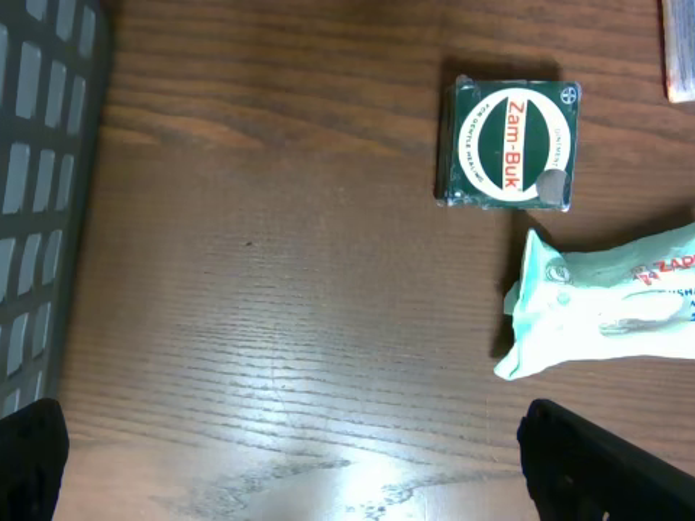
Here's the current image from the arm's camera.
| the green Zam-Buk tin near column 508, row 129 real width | 6.4 centimeters. |
